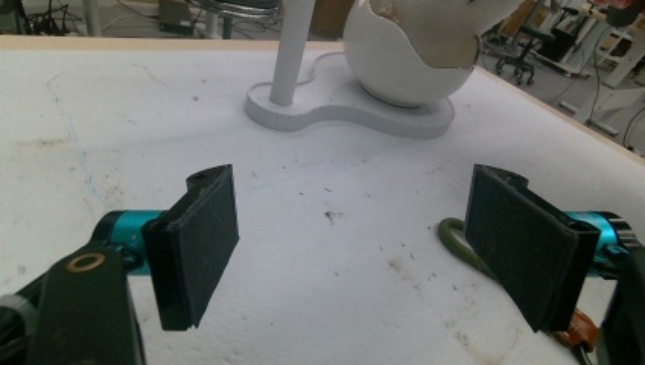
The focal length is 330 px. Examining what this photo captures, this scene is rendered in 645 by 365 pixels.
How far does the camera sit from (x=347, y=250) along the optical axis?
198 millimetres

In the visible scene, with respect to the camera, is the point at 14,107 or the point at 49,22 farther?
the point at 49,22

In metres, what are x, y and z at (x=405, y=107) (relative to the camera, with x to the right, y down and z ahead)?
(0.086, -0.078, 0.342)

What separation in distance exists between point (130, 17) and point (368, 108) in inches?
82.68

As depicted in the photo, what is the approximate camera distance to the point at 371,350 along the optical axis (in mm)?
156

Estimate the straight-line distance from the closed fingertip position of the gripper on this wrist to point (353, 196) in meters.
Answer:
0.12

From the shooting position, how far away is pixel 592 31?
10.852ft

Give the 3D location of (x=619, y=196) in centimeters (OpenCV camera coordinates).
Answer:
(32.8, 1.6, 36.2)

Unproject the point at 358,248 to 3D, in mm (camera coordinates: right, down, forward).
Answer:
(22, 40, 202)

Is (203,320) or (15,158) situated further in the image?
(15,158)

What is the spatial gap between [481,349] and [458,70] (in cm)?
22.9

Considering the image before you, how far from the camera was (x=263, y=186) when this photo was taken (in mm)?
220

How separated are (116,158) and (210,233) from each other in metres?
0.16

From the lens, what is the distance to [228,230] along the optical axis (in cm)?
9.5

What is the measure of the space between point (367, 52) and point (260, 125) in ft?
0.40

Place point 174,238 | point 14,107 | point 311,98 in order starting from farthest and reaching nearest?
point 311,98
point 14,107
point 174,238

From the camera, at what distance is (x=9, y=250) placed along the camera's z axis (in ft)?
0.48

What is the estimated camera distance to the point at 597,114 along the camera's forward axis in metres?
2.34

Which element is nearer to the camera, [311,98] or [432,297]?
[432,297]

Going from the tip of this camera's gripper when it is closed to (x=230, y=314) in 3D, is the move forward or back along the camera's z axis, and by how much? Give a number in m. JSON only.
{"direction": "forward", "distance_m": 0.037}

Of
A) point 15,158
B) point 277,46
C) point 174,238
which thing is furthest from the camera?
point 277,46

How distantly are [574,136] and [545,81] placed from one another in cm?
348.6

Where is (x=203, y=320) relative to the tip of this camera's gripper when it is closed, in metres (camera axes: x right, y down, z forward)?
(-0.062, 0.053, 0.032)

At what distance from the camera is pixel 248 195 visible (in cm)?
21.0

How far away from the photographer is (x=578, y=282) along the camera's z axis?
0.07 meters

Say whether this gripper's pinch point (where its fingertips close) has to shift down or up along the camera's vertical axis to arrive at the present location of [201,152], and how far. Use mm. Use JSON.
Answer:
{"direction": "up", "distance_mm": 28}

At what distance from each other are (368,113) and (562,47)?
4.23 m
